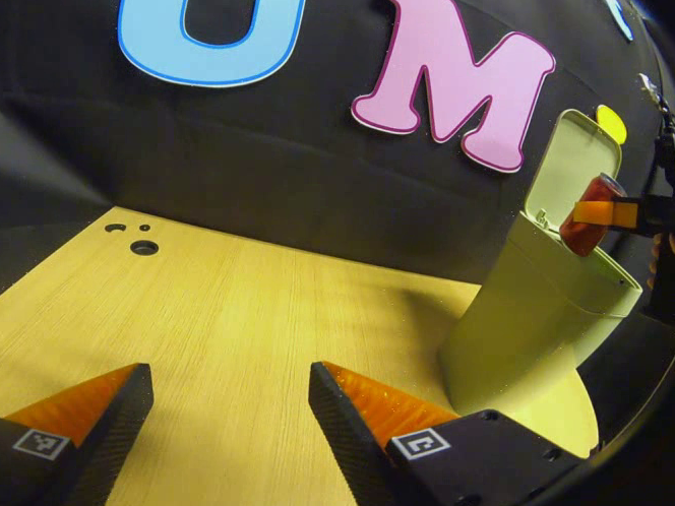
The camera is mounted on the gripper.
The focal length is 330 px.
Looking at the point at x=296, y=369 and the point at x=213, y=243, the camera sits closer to the point at x=296, y=369.
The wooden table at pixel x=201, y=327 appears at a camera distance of 42.2 cm.
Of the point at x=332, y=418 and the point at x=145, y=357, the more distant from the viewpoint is the point at x=145, y=357.
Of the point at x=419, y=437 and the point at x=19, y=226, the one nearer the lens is the point at x=419, y=437.
